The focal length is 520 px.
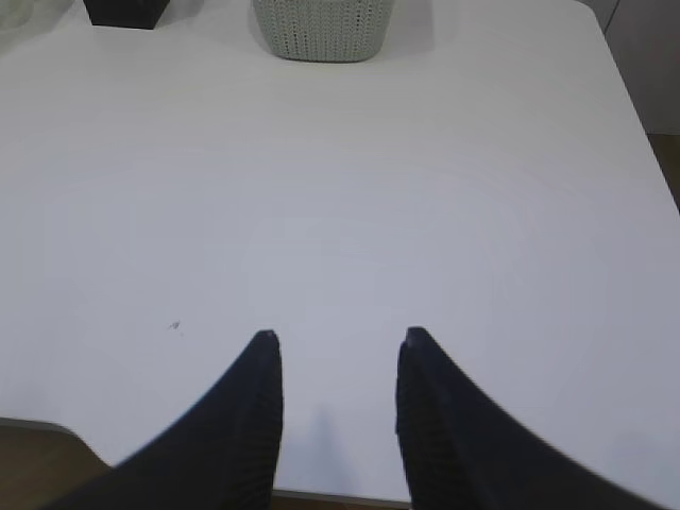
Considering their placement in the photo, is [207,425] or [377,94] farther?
[377,94]

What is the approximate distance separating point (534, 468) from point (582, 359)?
322mm

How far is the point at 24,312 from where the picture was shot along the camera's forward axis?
14.50 inches

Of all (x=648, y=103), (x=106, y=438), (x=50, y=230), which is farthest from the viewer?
(x=648, y=103)

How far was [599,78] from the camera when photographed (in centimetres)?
54.9

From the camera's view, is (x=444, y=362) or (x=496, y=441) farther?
(x=444, y=362)

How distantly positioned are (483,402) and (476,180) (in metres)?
0.390

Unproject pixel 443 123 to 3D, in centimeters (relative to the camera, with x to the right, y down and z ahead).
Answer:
(9.8, -10.7, 50.3)

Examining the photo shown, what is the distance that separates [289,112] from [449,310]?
25.6cm

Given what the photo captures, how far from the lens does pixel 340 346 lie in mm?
357

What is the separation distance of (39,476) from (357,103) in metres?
0.397

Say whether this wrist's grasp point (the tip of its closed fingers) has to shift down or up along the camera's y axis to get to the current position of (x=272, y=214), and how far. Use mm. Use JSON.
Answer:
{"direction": "up", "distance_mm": 42}

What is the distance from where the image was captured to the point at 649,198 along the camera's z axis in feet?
1.457

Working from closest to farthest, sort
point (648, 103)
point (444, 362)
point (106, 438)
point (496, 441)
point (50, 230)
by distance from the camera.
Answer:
point (496, 441), point (444, 362), point (106, 438), point (50, 230), point (648, 103)

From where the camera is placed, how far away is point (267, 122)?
500mm

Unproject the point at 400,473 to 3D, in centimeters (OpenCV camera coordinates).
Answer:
(3.4, 14.0, 30.8)

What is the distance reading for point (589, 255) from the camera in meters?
0.407

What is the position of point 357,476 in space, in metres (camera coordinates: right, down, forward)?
(0.009, 0.141, 0.307)

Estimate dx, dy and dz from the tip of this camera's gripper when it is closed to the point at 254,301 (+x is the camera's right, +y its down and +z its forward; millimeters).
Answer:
(-62, 23, 256)

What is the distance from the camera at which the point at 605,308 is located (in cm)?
37.8

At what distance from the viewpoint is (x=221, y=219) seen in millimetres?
424

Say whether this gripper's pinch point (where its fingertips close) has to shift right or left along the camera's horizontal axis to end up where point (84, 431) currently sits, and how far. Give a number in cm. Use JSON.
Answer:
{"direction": "left", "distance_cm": 15.5}

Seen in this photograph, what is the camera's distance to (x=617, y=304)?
0.380 m

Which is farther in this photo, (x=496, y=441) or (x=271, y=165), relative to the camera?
(x=271, y=165)

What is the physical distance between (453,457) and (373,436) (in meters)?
0.265

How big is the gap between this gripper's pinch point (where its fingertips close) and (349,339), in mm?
244

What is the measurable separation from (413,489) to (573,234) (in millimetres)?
362
